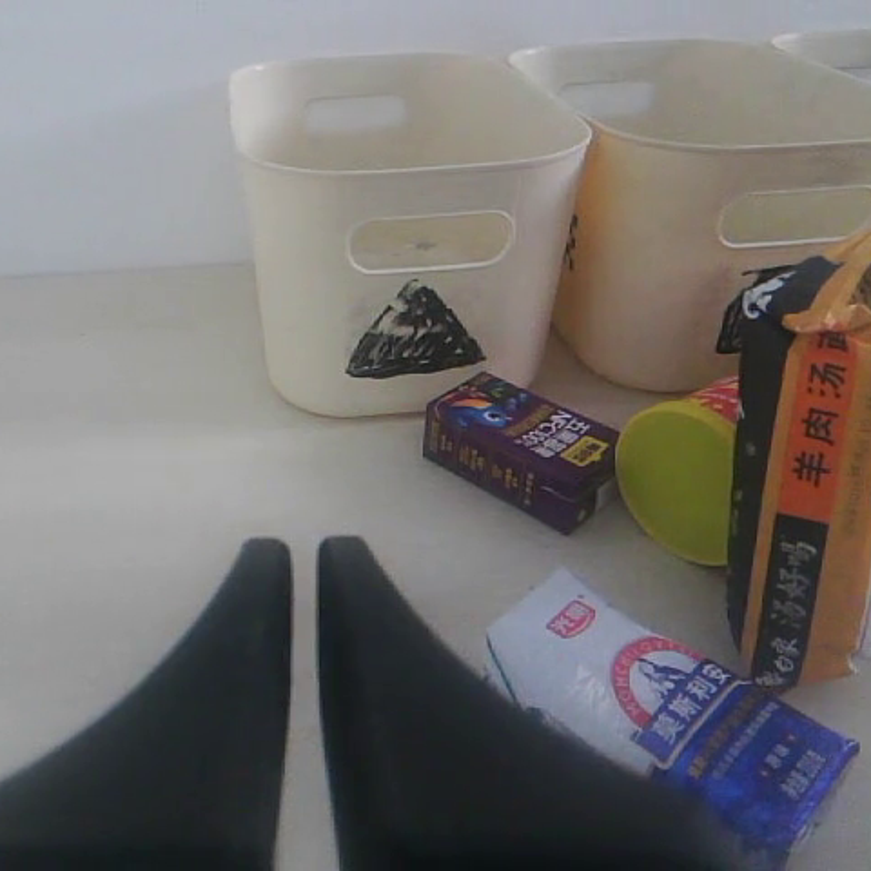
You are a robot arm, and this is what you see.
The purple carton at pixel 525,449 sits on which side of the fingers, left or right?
right
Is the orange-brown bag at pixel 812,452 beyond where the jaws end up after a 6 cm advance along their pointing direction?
yes
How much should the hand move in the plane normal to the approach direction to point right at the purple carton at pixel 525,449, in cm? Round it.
The alignment correction needed for the purple carton at pixel 525,449 in gripper coordinates is 10 cm to the right and 9 cm down.
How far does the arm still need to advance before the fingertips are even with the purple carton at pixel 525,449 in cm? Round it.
The purple carton at pixel 525,449: 27 cm.
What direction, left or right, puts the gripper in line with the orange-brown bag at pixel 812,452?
I'd say right.
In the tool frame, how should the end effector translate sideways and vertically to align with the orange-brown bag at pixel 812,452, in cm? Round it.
It's 15 cm to the right and 4 cm down.
